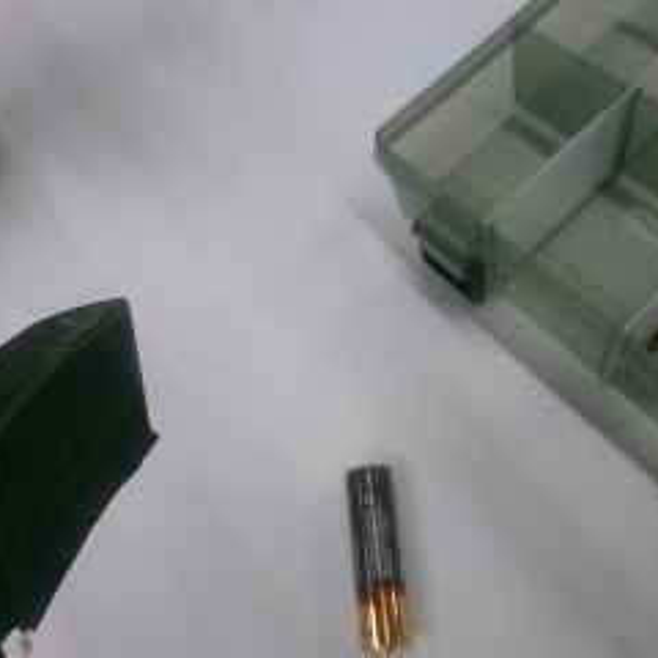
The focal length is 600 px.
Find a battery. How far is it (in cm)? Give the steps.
Location: (379, 593)
Edge pixels: (355, 560), (399, 557)
Span in pixels = √((399 - 355)² + (560 - 557)²) = 44 px
Actual span ≈ 1.2 cm
Distance from the camera = focal length × actual span / span in pixels = 600 × 1.2 / 44 = 16.4 cm
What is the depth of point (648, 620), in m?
0.16
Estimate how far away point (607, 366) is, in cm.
16.8
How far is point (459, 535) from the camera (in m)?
0.17
